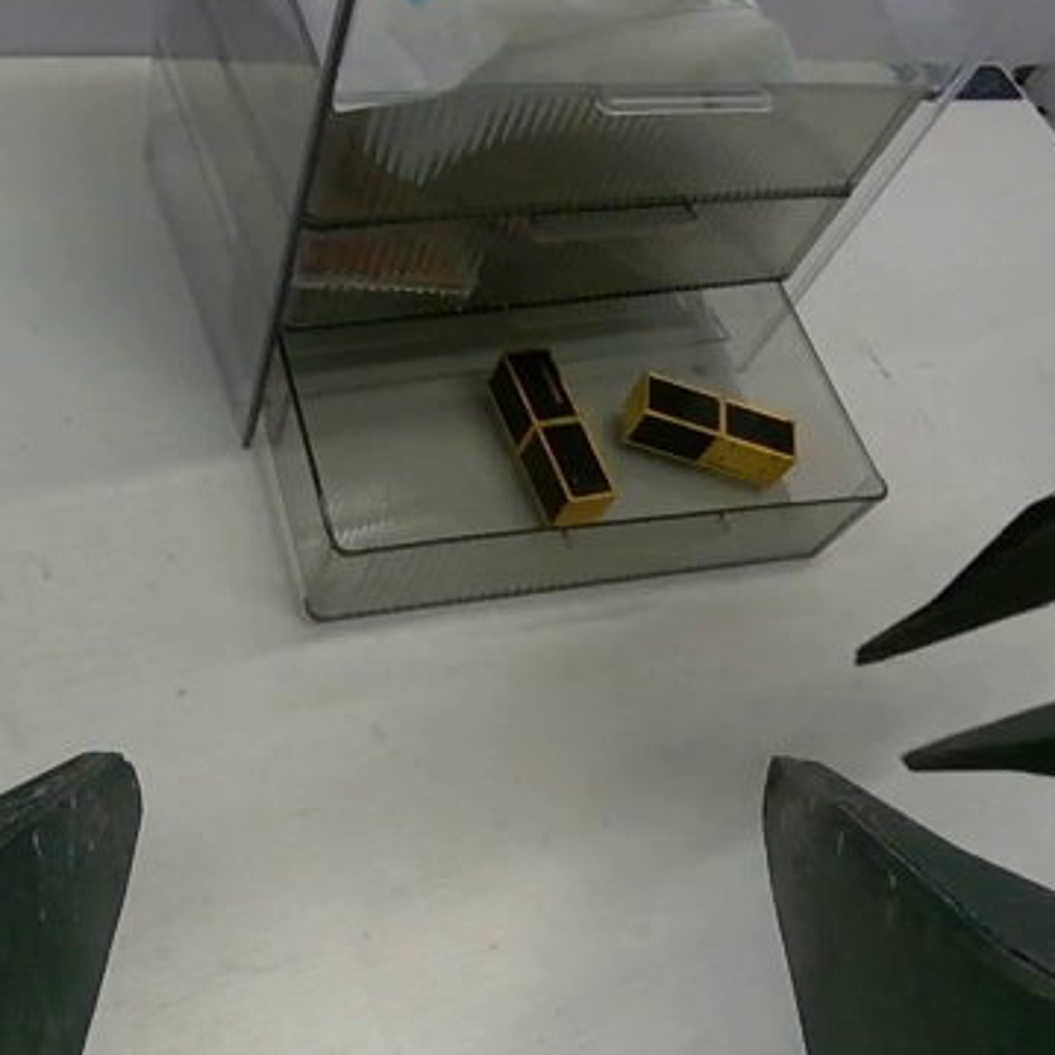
A gripper closing on the small yellow-and-black block located at (x=674, y=421) needs an opening of about 1.2 inches.
Looking through the camera, the small yellow-and-black block located at (x=674, y=421) is about 19.2 inches away.
The actual length of the small yellow-and-black block located at (x=674, y=421) is close to 3.1 inches.
